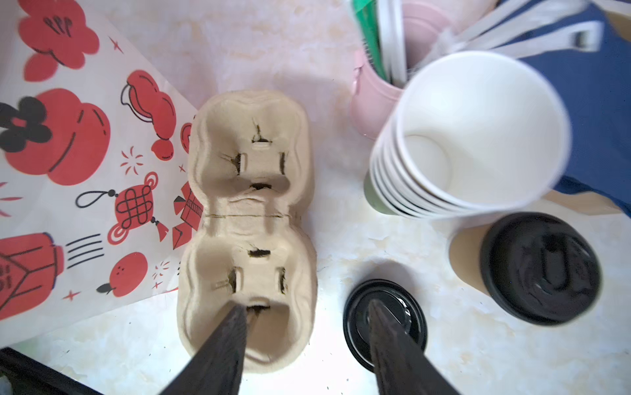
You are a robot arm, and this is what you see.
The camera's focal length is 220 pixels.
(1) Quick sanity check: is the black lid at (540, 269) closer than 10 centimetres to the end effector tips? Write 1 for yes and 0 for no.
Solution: 0
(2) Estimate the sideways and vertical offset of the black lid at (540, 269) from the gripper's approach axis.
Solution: 19.1 centimetres to the right, then 4.8 centimetres down
